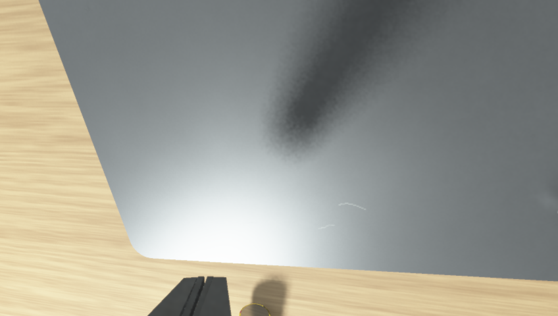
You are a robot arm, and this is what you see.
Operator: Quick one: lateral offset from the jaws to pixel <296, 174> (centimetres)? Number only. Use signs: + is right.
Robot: 3.3
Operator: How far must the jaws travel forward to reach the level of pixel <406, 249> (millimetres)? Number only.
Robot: 7
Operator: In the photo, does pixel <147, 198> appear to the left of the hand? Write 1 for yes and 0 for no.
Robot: 1
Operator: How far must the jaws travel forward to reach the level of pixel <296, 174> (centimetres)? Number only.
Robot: 1.0
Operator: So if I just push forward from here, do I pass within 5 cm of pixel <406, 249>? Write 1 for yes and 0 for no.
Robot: 0
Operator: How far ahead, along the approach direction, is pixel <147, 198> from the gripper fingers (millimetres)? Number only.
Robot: 36
